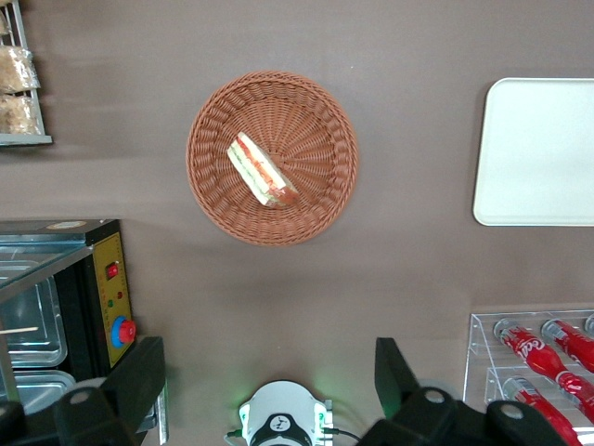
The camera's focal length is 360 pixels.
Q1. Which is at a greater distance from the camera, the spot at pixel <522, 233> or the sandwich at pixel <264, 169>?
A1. The spot at pixel <522, 233>

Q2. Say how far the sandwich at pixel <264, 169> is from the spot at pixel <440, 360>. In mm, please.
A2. ~554 millimetres

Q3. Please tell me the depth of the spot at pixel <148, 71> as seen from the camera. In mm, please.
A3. ~628 millimetres

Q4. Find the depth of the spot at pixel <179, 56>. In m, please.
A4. ~0.622 metres

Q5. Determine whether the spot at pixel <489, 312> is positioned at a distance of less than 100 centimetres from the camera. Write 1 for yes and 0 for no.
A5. 1

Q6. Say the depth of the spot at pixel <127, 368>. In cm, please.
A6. ~12.1 centimetres

